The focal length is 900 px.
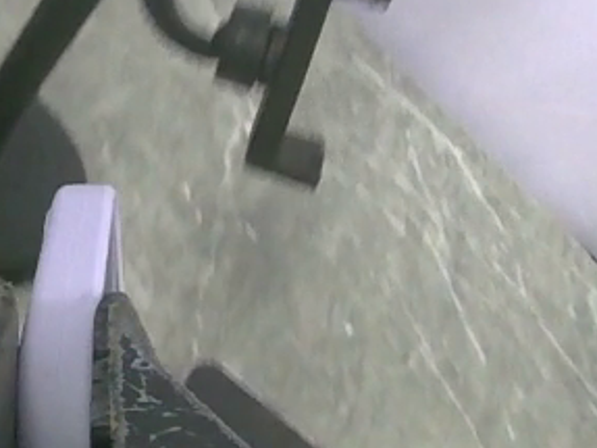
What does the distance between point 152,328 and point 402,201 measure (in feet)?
0.754

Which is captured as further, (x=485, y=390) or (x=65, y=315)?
(x=485, y=390)

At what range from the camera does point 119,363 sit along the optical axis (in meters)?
0.107

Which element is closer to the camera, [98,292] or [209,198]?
[98,292]

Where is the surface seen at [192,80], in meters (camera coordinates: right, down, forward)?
(-0.059, -0.080, 0.497)

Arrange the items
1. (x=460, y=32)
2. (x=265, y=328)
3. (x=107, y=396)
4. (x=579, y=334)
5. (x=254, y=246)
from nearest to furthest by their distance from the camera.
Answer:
1. (x=107, y=396)
2. (x=265, y=328)
3. (x=254, y=246)
4. (x=579, y=334)
5. (x=460, y=32)

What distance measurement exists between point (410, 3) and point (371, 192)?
218mm

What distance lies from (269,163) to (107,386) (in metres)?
0.194

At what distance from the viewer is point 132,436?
86 millimetres

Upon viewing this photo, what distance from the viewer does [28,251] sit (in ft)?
1.107

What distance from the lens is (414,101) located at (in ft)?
2.145

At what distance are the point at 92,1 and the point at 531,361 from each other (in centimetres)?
36.4

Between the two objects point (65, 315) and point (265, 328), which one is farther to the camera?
point (265, 328)

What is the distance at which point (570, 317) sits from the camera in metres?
0.616

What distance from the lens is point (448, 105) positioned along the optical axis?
2.393 ft

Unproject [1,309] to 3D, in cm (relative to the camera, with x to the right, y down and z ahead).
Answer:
(-4.3, 1.3, 12.5)

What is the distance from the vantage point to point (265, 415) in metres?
0.375

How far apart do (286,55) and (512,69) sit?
0.463 metres

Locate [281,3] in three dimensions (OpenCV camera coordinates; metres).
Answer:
(-0.013, -0.148, 0.612)

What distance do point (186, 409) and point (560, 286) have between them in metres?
0.562

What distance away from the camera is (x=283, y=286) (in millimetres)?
449

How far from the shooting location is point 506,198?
2.146ft

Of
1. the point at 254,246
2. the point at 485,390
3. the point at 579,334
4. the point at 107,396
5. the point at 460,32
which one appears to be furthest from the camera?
the point at 460,32
